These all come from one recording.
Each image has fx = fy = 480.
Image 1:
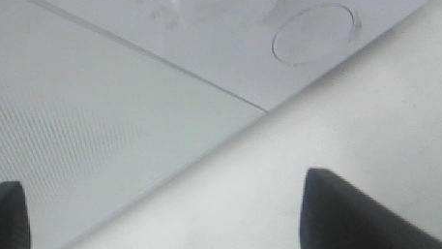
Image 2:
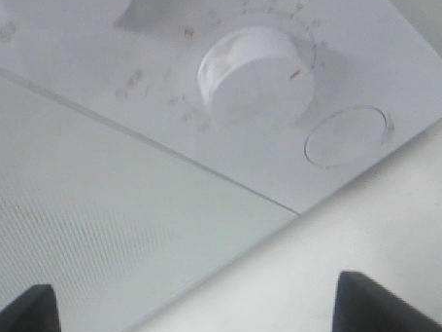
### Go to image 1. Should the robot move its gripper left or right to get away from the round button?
Left.

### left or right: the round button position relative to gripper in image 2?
Right.

